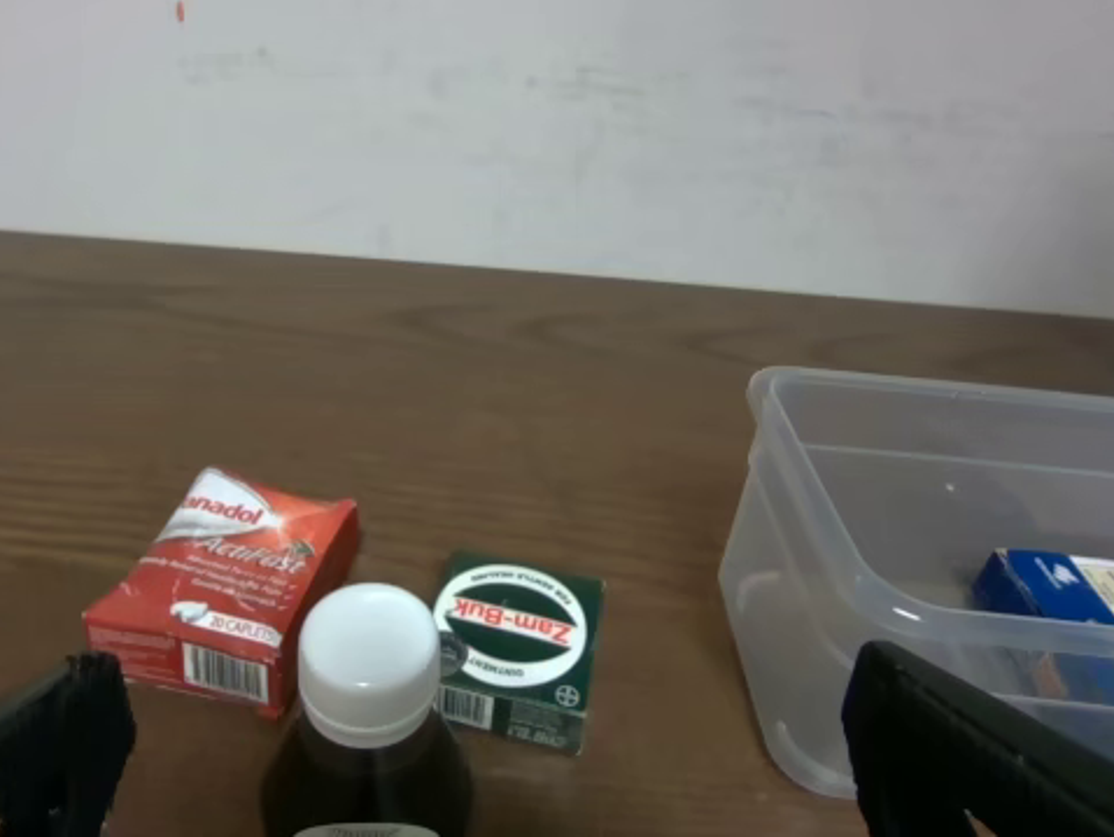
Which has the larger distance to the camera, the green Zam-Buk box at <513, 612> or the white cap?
the green Zam-Buk box

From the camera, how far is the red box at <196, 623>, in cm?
25.3 cm

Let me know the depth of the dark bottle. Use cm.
16.4 cm

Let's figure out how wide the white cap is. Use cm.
2.9 cm

